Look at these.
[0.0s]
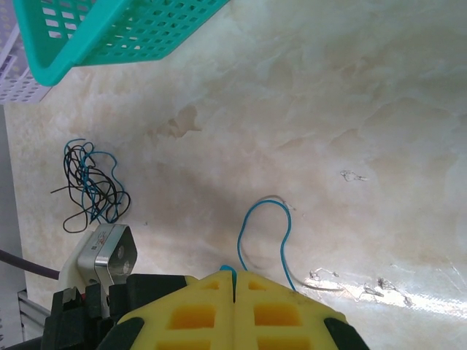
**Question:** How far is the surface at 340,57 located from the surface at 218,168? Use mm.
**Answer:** ~129 mm

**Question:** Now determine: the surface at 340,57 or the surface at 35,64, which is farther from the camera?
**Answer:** It would be the surface at 35,64.

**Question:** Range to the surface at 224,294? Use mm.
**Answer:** Close to 75 mm.

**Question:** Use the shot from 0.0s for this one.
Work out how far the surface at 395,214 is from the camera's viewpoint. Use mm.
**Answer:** About 174 mm.

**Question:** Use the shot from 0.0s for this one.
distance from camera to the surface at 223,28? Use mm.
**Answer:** The surface at 223,28 sits about 237 mm away.

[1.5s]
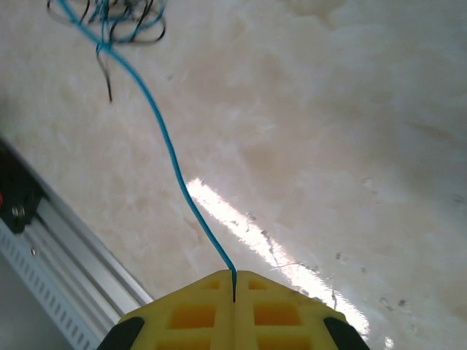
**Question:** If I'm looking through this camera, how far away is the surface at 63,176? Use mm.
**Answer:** 307 mm from the camera.

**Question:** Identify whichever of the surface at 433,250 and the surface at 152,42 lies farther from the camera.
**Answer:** I think the surface at 152,42.

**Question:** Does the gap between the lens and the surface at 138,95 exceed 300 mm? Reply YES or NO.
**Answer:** NO.

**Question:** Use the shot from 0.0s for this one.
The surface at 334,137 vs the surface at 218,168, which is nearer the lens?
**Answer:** That's the surface at 334,137.

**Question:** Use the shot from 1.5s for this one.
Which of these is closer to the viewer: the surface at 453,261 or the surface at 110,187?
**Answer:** The surface at 453,261 is closer.

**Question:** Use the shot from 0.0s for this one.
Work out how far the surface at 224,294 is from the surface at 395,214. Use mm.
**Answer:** It comes to 142 mm.

